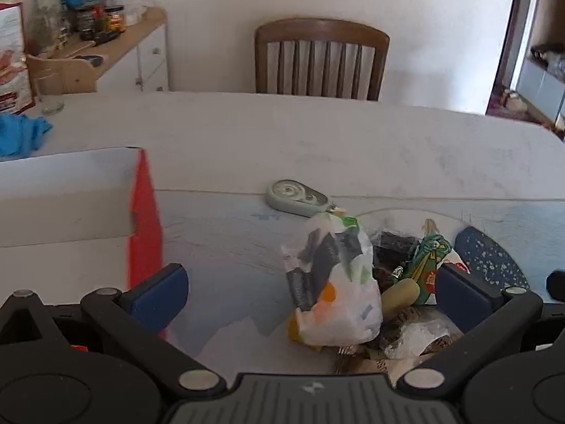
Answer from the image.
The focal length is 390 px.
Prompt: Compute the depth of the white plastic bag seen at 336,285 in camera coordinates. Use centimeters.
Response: Its depth is about 25.9 centimeters.

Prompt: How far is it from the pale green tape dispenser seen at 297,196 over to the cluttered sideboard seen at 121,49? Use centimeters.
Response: Approximately 72.6 centimeters.

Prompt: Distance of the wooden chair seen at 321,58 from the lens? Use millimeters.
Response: The camera is 1266 millimeters from the wooden chair seen at 321,58.

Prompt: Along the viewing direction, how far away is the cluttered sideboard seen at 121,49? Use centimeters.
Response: It's about 86.6 centimeters away.

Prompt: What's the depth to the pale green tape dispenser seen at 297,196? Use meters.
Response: The pale green tape dispenser seen at 297,196 sits about 0.444 meters away.

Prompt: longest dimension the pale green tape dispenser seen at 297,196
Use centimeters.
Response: 7.9 centimeters, roughly.

